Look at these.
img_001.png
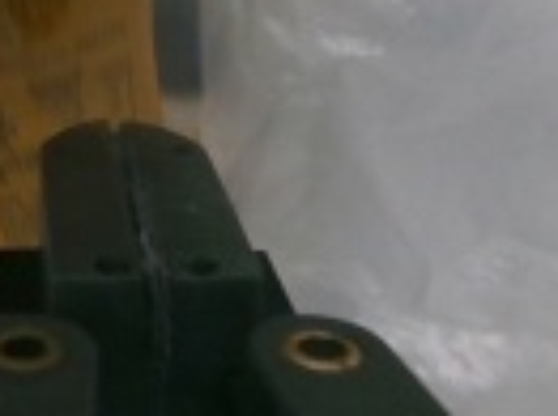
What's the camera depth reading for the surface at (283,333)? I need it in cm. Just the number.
7.7

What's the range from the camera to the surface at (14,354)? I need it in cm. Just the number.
7.2

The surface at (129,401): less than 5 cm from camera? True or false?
false

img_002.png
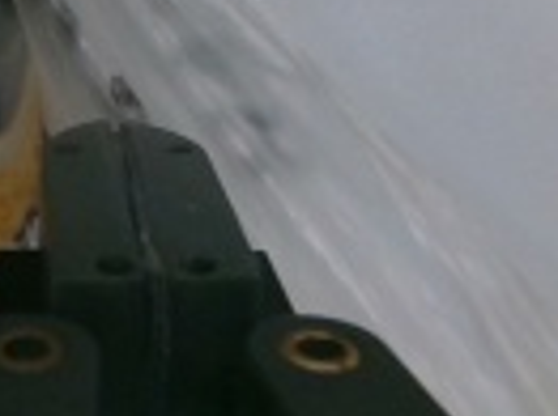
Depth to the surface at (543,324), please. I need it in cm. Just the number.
18.7

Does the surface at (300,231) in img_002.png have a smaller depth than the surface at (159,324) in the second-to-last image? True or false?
false

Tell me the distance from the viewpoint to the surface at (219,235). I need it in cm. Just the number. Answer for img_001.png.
8.7

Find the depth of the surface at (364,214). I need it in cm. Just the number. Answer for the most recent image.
18.8

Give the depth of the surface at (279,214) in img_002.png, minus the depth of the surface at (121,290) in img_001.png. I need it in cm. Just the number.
10.4

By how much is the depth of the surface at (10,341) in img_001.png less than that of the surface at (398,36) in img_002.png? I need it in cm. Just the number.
13.6

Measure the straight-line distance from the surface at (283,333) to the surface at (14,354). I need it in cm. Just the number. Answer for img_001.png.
2.1

